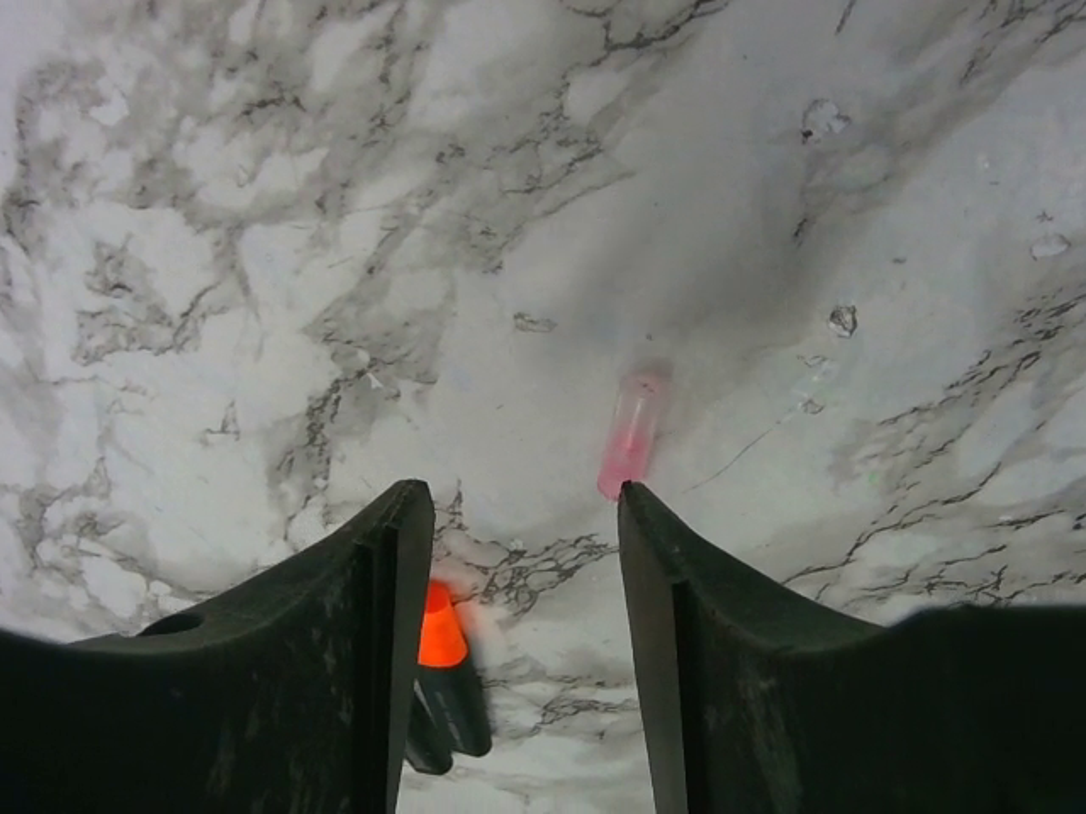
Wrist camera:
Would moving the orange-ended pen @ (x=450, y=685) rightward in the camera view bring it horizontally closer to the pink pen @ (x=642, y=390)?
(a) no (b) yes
(b) yes
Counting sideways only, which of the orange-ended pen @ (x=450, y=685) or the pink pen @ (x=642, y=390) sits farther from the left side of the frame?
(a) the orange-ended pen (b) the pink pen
(b) the pink pen
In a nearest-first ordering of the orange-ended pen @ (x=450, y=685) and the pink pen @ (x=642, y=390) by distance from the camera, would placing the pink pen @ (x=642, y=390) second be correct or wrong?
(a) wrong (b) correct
(a) wrong
